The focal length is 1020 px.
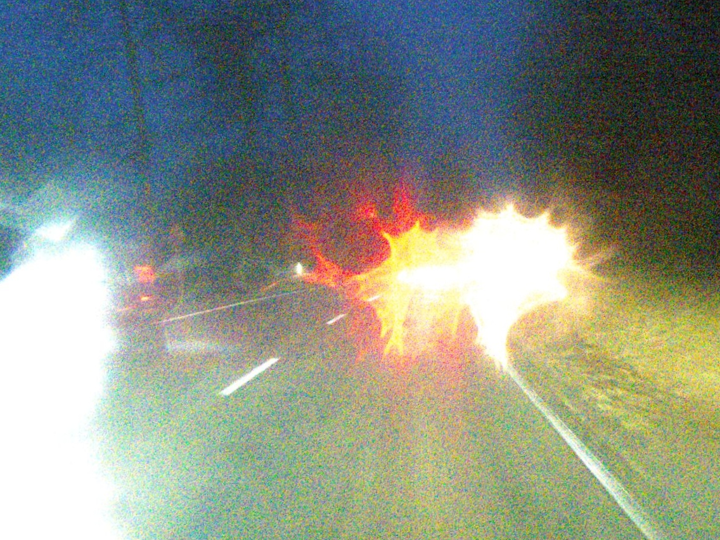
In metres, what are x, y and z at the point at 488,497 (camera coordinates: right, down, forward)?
(0.81, 1.38, 6.48)

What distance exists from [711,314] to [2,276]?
337 inches

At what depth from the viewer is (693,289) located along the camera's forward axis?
15214 mm

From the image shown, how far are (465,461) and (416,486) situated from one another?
0.75 meters

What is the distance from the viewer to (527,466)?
24.5 feet

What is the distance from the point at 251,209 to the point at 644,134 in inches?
1211

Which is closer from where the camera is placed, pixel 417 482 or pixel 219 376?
pixel 417 482

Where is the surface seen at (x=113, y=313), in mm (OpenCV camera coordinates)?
(-2523, 422, 10668)

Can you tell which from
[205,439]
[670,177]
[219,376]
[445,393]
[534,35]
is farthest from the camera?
[534,35]

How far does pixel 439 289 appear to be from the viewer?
2814cm

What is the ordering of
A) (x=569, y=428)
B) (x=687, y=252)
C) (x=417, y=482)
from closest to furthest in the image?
(x=417, y=482), (x=569, y=428), (x=687, y=252)

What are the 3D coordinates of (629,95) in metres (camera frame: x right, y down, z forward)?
(7.22, -4.45, 26.97)

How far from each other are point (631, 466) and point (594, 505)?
3.74 feet

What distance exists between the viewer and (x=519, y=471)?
7.04 metres

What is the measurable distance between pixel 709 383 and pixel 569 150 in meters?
33.9

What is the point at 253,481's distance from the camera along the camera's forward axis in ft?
22.8

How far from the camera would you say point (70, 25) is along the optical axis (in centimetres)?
3512

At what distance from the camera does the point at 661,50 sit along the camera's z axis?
24515 mm

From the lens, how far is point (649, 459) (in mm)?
7615

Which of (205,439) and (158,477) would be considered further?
(205,439)

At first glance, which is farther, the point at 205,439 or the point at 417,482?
the point at 205,439

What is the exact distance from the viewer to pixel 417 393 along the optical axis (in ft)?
36.3

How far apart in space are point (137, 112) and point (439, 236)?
13.6 meters
